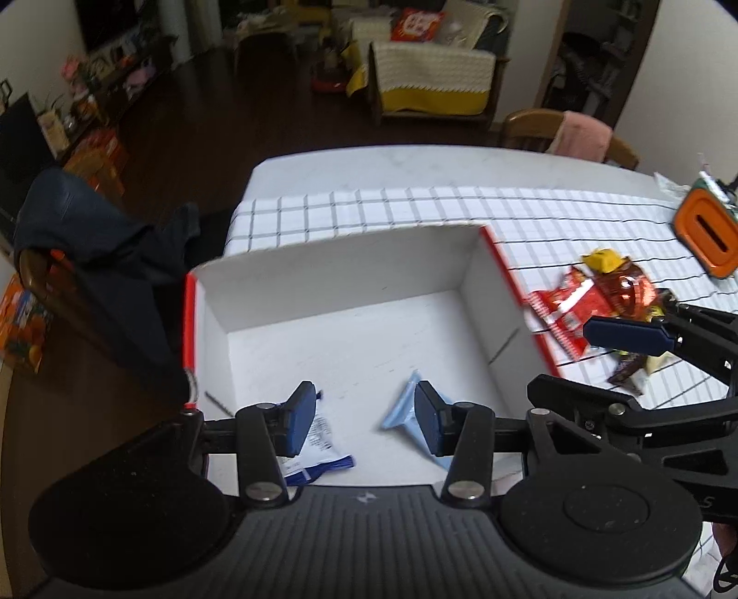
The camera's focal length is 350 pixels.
Question: Pixel (469, 321) is how far from the camera? No need to be exact.
Answer: The distance between the lens and pixel (469, 321) is 38cm.

Question: Could you check which is nearer to the camera, pixel (210, 385) or pixel (155, 114)?
Answer: Of pixel (210, 385) and pixel (155, 114), the camera is closer to pixel (210, 385).

Question: Could you estimate how far pixel (409, 322) is from the camera? No need to be exact.
Answer: Relative to the camera, pixel (409, 322) sits at a depth of 38cm.

Question: is pixel (289, 252) closer than 10cm to the camera
Answer: No.

